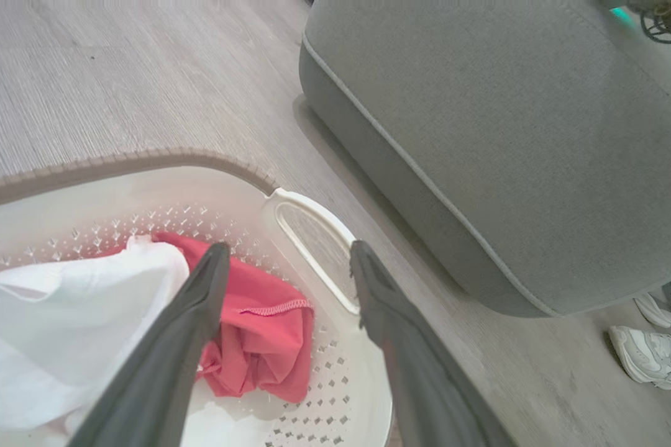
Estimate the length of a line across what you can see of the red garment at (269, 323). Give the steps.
Actual size ≈ 9.6 cm
Opposite edges: (249, 391), (282, 280)
Size in the image = √((282 - 249)² + (391 - 280)²) = 116 px
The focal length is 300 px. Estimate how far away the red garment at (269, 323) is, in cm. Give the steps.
Depth = focal length × actual size / size in the image = 300 × 9.6 / 116 = 24.8 cm
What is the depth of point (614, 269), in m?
0.313
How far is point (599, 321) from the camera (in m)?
0.684
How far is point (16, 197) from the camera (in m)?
0.150
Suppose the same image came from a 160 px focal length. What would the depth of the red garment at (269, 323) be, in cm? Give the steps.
Depth = focal length × actual size / size in the image = 160 × 9.6 / 116 = 13.2 cm
